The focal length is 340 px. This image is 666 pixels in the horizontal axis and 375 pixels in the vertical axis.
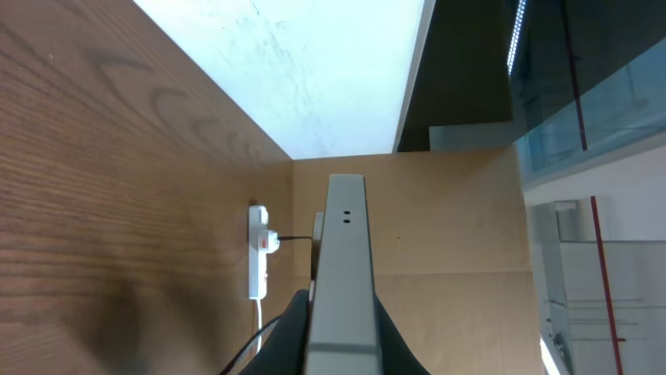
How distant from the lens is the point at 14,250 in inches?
10.13

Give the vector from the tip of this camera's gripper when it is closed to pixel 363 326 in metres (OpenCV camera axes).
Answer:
(0.007, -0.005, -0.026)

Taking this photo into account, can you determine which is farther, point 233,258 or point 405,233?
point 405,233

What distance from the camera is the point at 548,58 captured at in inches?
107.14

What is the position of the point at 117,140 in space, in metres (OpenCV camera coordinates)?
(-0.240, -0.053, 0.369)

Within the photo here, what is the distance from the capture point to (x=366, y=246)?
9.2 cm

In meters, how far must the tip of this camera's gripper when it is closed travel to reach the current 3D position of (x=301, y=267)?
1.087

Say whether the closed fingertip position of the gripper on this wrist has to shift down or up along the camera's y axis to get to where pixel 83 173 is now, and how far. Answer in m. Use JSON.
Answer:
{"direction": "up", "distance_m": 0.048}

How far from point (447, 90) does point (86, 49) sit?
2.769 feet

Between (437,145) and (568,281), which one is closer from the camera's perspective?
(437,145)

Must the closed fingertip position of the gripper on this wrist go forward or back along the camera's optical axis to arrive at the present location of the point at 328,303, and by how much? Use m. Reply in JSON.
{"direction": "back", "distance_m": 0.021}

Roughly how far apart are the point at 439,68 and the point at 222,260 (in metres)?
0.672

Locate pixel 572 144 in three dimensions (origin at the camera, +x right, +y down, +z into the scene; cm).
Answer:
(203.1, -37.3, 286.9)

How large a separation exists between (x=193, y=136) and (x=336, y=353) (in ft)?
1.751

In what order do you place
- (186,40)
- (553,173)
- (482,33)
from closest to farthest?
(186,40)
(482,33)
(553,173)

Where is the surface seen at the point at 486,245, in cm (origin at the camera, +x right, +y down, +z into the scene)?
(48.2, 18.3, 107.7)

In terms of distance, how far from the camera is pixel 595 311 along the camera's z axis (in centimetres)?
284.6

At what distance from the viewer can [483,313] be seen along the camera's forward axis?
3.435 feet

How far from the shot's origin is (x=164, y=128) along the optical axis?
0.458 m

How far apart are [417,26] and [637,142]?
1.858 meters

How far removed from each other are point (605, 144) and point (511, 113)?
2141 mm

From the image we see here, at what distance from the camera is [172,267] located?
46.0 centimetres

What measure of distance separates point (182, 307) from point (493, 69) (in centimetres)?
87.1

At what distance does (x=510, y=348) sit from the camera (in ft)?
3.338

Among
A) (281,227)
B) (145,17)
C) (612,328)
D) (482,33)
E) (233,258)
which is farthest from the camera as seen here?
(612,328)

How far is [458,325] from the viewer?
1.053 metres

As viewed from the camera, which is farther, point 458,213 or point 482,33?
point 458,213
